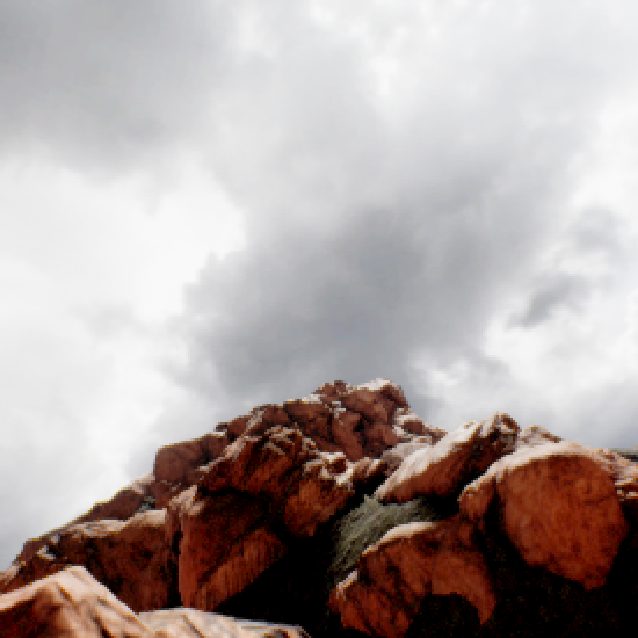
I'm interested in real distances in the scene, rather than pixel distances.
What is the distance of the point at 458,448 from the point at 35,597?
2752cm

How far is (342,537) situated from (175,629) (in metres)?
28.1

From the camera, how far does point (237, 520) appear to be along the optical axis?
4746 centimetres

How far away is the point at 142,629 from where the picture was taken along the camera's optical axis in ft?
40.5

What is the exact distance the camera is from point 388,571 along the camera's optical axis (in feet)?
106

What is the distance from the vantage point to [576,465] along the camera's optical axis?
1135 inches

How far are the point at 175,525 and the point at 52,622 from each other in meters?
45.6

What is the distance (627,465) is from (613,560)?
349 inches

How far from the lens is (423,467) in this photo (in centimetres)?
3655

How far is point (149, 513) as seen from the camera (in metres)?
63.9

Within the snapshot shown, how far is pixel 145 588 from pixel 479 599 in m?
35.8

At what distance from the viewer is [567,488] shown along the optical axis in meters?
28.3

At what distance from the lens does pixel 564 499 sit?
92.5 feet

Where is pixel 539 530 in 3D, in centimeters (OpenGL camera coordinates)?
(836, -805, -2849)

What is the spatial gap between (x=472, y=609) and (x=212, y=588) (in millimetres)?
20981

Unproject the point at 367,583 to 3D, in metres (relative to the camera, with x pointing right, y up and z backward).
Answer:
(2.14, -11.70, -33.11)

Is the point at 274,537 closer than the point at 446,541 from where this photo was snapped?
No

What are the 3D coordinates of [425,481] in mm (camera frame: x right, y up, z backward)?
(5132, -7868, -36040)

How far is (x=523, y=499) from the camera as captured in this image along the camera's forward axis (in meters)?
29.4
